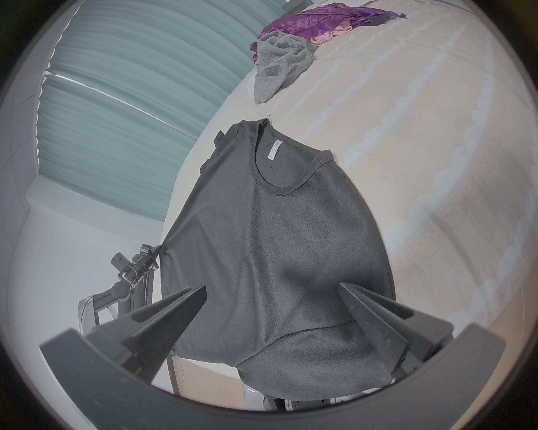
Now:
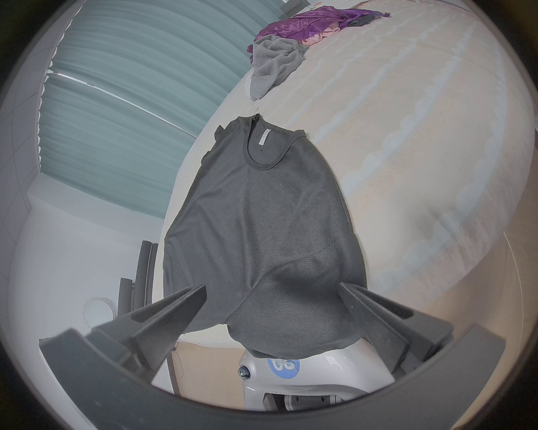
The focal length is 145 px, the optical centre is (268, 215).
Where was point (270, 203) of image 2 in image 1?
[287, 243]
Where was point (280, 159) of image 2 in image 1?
[298, 185]
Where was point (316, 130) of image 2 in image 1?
[345, 151]
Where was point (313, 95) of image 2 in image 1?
[335, 101]
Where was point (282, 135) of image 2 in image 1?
[299, 151]
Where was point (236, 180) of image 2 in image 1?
[241, 202]
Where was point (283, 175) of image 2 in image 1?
[304, 208]
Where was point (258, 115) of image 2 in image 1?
[266, 120]
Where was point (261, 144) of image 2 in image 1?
[270, 158]
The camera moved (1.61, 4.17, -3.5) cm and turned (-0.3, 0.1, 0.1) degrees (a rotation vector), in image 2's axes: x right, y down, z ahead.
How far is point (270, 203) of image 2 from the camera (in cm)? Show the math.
In image 1: (287, 243)
Lens distortion: small
Without the rotation = (287, 243) rotated by (0.3, -0.1, -0.1) degrees = (287, 242)
Shift in y = 242 - 203 = 39 px
Pixels from centre = 242 - 215 = 27 px
Depth = (focal length × move down - pixels from centre × move ahead) / shift = (145 × 4.17 - 27 × (-3.5)) / 39 = (604.65 - (-94.5)) / 39 = 699.15 / 39 = 17.9 cm
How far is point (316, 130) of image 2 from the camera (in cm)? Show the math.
In image 1: (345, 151)
Lens distortion: too large to triangulate
Depth by eye ≈ 16.2 cm
